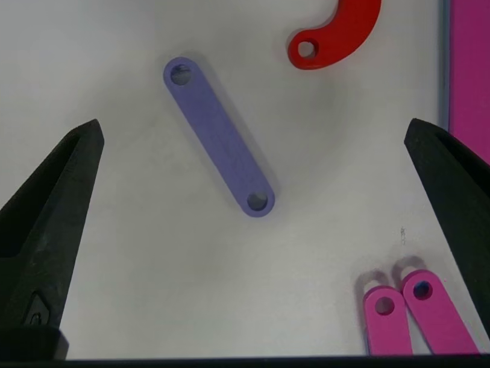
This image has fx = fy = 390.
Operator: Distance, the red curve @ 340,1 to the purple bar @ 219,136, in centimetres?
Robot: 8.8
